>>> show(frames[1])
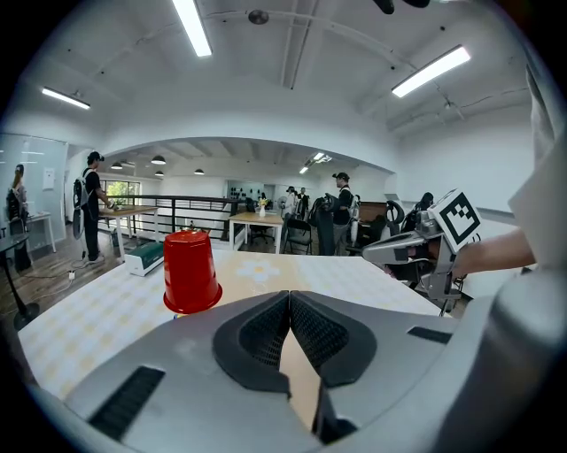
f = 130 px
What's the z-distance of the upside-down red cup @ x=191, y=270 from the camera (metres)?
In this image, the depth of the upside-down red cup @ x=191, y=270 is roughly 0.114 m.
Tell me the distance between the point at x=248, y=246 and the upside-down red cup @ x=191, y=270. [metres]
The real-world distance between the point at x=248, y=246 and the upside-down red cup @ x=191, y=270 is approximately 2.859 m.
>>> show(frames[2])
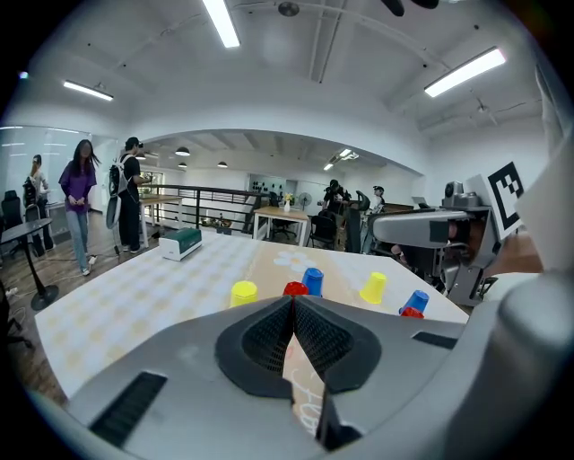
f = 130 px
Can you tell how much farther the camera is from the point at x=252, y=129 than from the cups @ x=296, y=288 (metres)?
Along the optical axis, the point at x=252, y=129 is offset behind the cups @ x=296, y=288 by 1.746 m.
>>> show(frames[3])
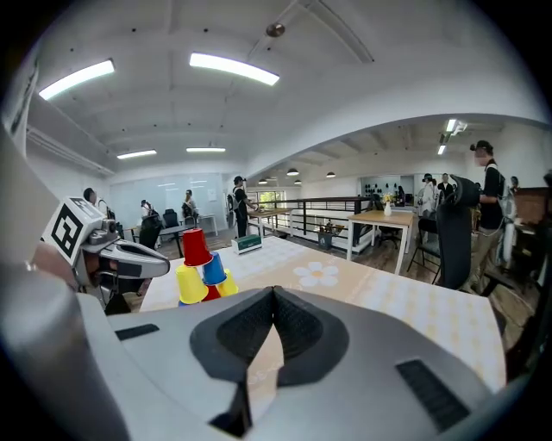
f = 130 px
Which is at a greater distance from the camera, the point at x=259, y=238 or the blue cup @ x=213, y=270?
Of the point at x=259, y=238 and the blue cup @ x=213, y=270, the one sitting further away is the point at x=259, y=238.
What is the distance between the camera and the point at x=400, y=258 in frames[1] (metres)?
From the lens, the point at x=400, y=258 in frames[1] is about 0.155 m away.
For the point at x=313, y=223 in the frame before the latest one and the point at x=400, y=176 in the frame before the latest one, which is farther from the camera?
Looking at the point at x=313, y=223 in the frame before the latest one and the point at x=400, y=176 in the frame before the latest one, the one further back is the point at x=400, y=176 in the frame before the latest one.
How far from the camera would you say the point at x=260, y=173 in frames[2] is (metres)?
The depth at the point at x=260, y=173 in frames[2] is 4.339 m.
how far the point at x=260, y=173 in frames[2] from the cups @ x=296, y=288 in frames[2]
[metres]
Measured in 3D, the distance from the point at x=260, y=173 in frames[2] to the cups @ x=296, y=288 in frames[2] is 4.682 m.
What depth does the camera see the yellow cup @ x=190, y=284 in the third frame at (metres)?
The depth of the yellow cup @ x=190, y=284 in the third frame is 0.245 m.
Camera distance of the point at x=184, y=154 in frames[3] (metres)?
The point at x=184, y=154 in frames[3] sits 3.598 m from the camera.
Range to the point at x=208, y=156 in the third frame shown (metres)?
The camera sees the point at x=208, y=156 in the third frame shown at a depth of 4.060 m.
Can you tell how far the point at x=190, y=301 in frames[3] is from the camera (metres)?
The depth of the point at x=190, y=301 in frames[3] is 0.238 m.
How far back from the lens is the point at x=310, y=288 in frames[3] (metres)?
The distance from the camera to the point at x=310, y=288 in frames[3] comes out to 0.385 m.
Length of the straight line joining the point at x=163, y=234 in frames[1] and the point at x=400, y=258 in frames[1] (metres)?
The point at x=400, y=258 in frames[1] lies at a distance from the point at x=163, y=234 in frames[1] of about 3.573 m.
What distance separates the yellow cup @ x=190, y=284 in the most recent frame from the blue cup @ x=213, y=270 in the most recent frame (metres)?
The estimated distance from the blue cup @ x=213, y=270 in the most recent frame to the yellow cup @ x=190, y=284 in the most recent frame is 0.077 m.
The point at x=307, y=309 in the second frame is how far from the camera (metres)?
The depth of the point at x=307, y=309 in the second frame is 0.086 m.
